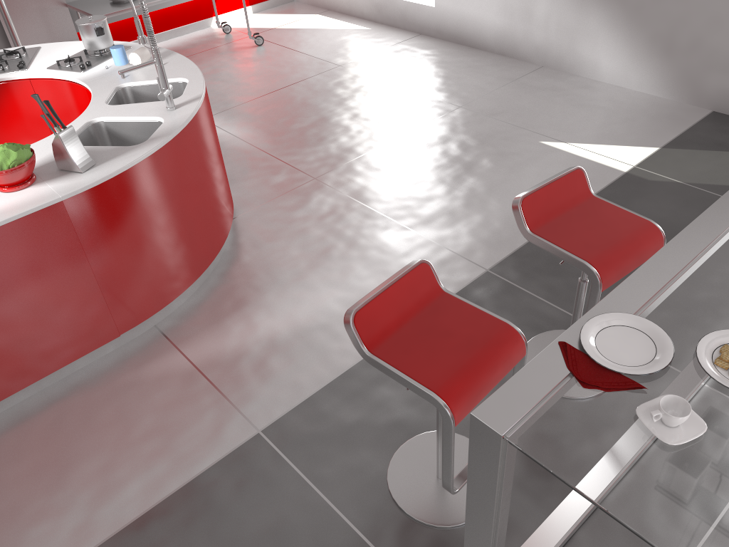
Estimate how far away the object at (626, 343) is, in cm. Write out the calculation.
Endpoints: (581, 329), (672, 357)
True size ≈ 23.4 cm
Apparent size = √((672 - 581)² + (357 - 329)²) = 95 px
Focal length ≈ 630 px
Depth = focal length × true size / apparent size = 630 × 23.4 / 95 = 155.2 cm
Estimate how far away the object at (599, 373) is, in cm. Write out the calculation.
Endpoints: (559, 341), (643, 388)
True size ≈ 22.6 cm
Apparent size = √((643 - 559)² + (388 - 341)²) = 96 px
Depth = focal length × true size / apparent size = 630 × 22.6 / 96 = 148.3 cm
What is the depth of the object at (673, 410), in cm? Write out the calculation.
Endpoints: (650, 411), (691, 411)
True size ≈ 8.7 cm
Apparent size = 691 - 650 = 41 px
Depth = focal length × true size / apparent size = 630 × 8.7 / 41 = 133.7 cm
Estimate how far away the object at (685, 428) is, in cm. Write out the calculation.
Endpoints: (655, 397), (693, 440)
True size ≈ 12.2 cm
Apparent size = √((693 - 655)² + (440 - 397)²) = 57 px
Depth = focal length × true size / apparent size = 630 × 12.2 / 57 = 134.8 cm
